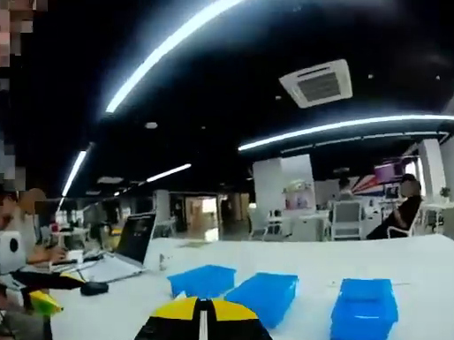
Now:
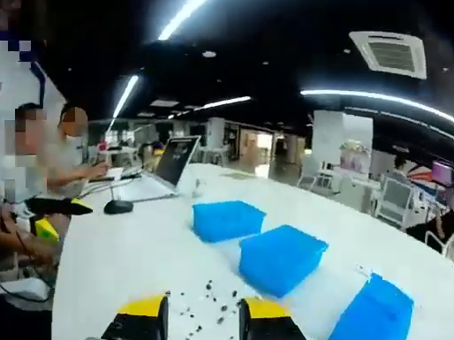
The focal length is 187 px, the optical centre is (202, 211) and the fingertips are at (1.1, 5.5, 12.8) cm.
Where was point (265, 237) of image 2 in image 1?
[242, 288]
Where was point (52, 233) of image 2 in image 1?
[52, 303]
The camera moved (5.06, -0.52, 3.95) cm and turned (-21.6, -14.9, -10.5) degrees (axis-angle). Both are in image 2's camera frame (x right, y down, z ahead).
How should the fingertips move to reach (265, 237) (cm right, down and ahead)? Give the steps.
Same point in image 1: (242, 288)
Lens distortion: too large to triangulate
Estimated depth ≈ 35.8 cm
Right of the camera ≈ 12.5 cm
Down from the camera ≈ 5.2 cm
From the fingertips = (right, down, depth) - fingertips = (12.5, 5.2, 35.8) - (1.1, 5.5, 12.8) = (11.4, -0.3, 23.0) cm
Between the fingers? no
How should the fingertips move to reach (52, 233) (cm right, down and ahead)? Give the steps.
Same point in image 1: (52, 303)
Lens distortion: too large to triangulate
Estimated depth ≈ 19.2 cm
Right of the camera ≈ -20.4 cm
Down from the camera ≈ 3.1 cm
From the fingertips = (right, down, depth) - fingertips = (-20.4, 3.1, 19.2) - (1.1, 5.5, 12.8) = (-21.5, -2.4, 6.4) cm
Between the fingers? no
